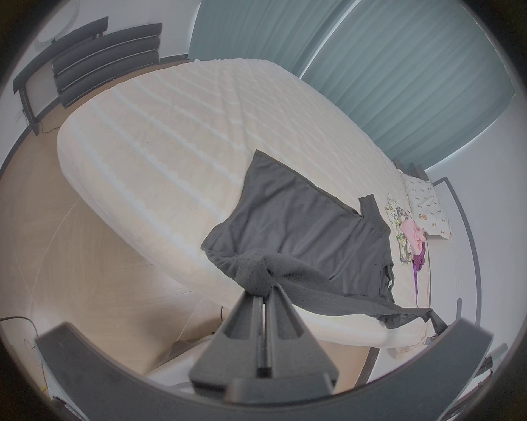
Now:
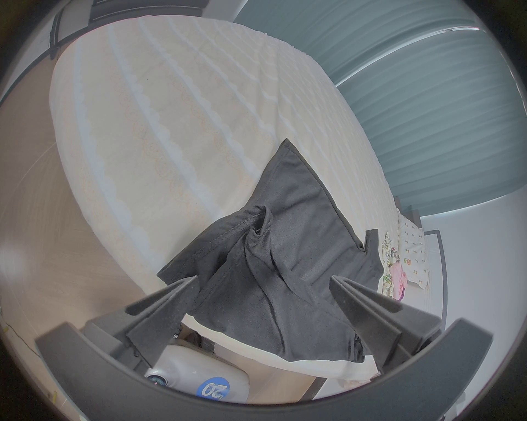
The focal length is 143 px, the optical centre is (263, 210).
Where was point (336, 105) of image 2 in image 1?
[302, 97]
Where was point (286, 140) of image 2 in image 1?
[256, 150]
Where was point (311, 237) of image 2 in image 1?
[296, 214]
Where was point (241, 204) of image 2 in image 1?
[234, 204]
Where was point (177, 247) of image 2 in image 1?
[201, 239]
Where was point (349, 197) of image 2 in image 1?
[330, 175]
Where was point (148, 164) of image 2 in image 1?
[171, 196]
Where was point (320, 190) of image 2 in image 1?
[295, 177]
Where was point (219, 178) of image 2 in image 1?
[216, 192]
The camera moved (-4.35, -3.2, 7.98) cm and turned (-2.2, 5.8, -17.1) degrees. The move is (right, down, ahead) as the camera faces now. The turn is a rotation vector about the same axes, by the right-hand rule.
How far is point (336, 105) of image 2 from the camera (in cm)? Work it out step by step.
Same point in image 1: (302, 97)
Lens distortion: too large to triangulate
Depth by eye ≈ 57.5 cm
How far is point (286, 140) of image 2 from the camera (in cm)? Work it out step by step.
Same point in image 1: (256, 150)
Lens distortion: too large to triangulate
Depth by eye ≈ 23.4 cm
